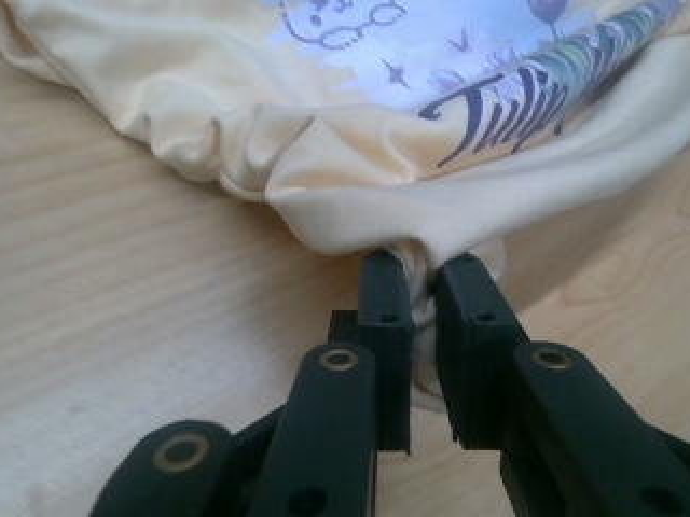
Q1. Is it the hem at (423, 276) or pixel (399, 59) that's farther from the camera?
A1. It would be pixel (399, 59).

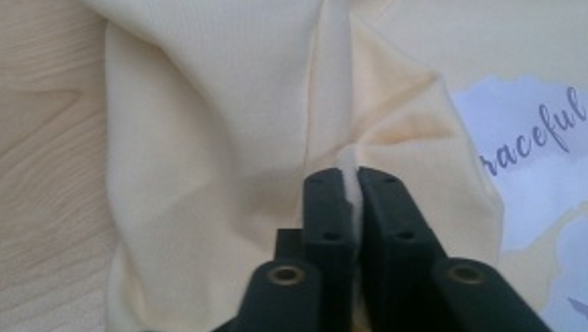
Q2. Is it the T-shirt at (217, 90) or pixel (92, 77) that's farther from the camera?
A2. It would be pixel (92, 77).

